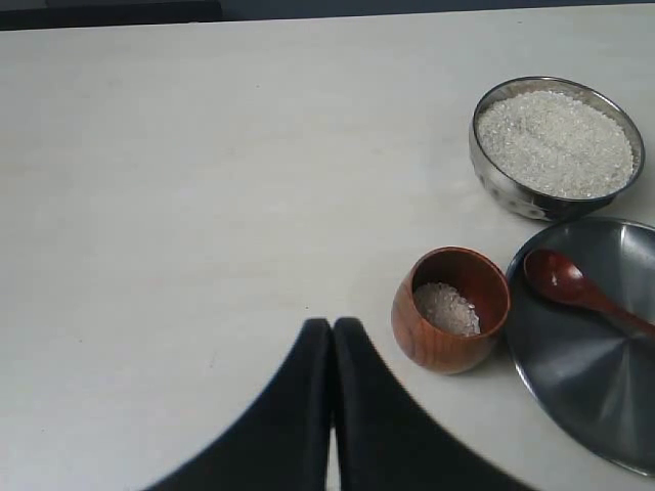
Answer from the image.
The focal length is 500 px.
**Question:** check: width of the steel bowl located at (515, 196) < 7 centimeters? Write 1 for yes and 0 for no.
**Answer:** 0

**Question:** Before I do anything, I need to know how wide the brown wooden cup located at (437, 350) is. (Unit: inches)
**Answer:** ~2.8 inches

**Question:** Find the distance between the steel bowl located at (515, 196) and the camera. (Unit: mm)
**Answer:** ~407 millimeters

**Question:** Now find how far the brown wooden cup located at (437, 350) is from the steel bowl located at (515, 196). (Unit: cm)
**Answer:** ~15.3 centimeters

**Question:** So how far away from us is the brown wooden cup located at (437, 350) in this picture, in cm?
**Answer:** ~32.7 centimeters

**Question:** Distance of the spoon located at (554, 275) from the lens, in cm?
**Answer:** ~41.2 centimeters

